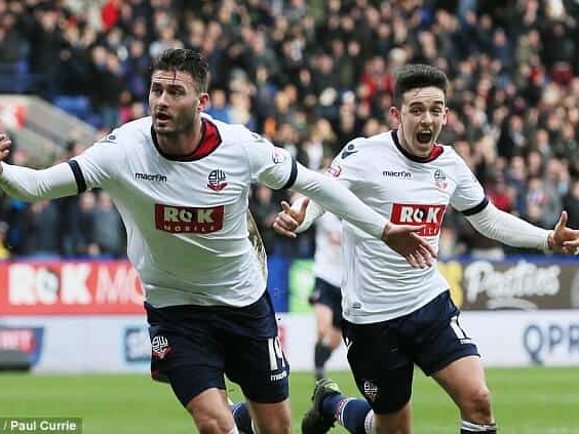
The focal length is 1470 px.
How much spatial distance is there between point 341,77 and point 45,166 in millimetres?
6396

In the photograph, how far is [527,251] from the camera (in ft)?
78.0

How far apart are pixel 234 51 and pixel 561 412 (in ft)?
38.9

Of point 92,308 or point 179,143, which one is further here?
point 92,308

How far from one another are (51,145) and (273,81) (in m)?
4.08

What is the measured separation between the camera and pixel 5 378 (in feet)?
61.5

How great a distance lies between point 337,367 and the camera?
20.6 m

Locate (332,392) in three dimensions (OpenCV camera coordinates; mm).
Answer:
(295, 1216, 10157)

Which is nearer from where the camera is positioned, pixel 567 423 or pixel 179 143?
pixel 179 143

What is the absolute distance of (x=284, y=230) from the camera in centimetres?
824

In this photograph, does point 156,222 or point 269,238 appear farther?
point 269,238

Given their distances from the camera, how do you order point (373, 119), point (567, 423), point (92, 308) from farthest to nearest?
point (373, 119) > point (92, 308) > point (567, 423)

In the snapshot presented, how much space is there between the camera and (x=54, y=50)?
24073 mm

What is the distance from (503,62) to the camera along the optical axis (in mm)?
28693

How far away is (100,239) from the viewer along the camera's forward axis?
2073 centimetres

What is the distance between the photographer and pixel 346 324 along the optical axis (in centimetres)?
918

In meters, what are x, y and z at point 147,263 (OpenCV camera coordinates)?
(-0.78, 0.25, 8.00)

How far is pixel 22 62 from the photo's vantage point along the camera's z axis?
80.6ft

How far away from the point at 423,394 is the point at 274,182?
9084 mm

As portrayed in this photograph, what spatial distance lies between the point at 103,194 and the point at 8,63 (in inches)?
188

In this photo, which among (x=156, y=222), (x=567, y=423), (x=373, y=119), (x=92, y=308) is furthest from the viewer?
(x=373, y=119)

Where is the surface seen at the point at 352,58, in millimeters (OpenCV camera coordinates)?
(1125, -2818, 26127)

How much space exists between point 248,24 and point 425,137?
1785 centimetres
